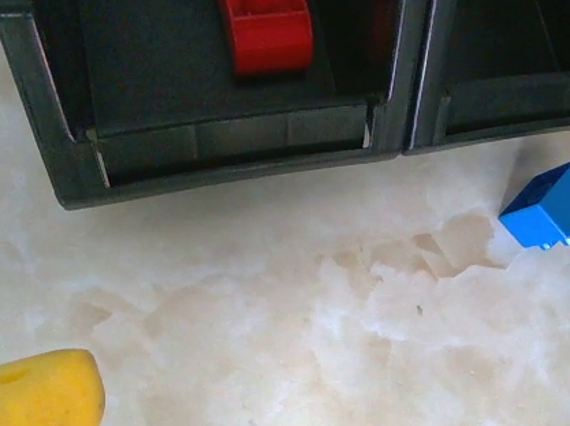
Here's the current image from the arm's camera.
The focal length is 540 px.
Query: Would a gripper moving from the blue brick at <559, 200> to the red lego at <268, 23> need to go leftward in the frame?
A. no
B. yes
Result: B
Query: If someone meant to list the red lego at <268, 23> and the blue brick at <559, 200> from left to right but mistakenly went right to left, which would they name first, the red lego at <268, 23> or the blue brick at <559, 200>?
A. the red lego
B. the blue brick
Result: B
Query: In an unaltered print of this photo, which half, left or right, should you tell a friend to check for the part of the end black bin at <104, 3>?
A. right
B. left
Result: B
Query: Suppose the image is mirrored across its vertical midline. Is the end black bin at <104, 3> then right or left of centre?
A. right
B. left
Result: A
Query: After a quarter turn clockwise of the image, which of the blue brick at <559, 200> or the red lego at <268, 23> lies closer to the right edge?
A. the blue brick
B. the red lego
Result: B
